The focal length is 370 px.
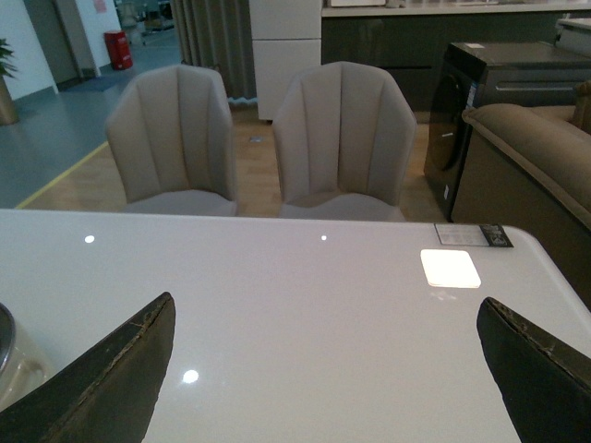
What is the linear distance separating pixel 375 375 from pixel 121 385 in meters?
0.462

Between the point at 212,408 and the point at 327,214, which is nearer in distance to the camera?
the point at 212,408

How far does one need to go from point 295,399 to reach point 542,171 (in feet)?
3.735

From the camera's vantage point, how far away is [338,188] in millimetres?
1460

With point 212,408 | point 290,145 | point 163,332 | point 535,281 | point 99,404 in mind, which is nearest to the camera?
point 99,404

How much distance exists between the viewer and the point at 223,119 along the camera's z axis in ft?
4.120

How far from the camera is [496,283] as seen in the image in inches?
24.67

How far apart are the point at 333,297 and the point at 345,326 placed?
2.48 inches

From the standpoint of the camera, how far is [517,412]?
8.4 centimetres

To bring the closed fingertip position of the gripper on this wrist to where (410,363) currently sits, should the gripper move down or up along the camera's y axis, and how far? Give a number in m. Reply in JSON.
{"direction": "down", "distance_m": 0.164}

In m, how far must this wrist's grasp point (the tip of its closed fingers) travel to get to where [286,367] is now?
0.426

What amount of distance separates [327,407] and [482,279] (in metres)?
0.367

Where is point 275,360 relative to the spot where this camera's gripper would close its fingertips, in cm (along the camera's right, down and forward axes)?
(-3.5, 16.1, 40.1)

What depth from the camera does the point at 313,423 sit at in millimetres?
428

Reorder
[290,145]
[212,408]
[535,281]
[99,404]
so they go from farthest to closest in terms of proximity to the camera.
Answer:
[290,145] → [535,281] → [212,408] → [99,404]

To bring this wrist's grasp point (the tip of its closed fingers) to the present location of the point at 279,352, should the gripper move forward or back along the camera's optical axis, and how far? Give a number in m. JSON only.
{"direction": "forward", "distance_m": 0.413}

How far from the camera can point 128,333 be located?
81 mm

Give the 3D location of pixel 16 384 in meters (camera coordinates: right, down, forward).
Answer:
(-0.266, 0.151, 0.348)

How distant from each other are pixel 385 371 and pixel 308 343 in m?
0.111

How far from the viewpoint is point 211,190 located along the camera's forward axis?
150.4 cm

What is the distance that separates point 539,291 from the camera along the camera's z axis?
2.010 feet

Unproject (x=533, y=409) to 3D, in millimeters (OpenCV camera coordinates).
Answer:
(52, 40, 80)

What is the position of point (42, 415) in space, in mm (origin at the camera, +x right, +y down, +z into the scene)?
(-42, 31, 60)

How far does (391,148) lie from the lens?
1.246 metres

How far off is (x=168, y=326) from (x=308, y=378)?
1.385 feet

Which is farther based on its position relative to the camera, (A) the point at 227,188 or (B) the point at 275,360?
(A) the point at 227,188

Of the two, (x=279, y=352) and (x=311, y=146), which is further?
(x=311, y=146)
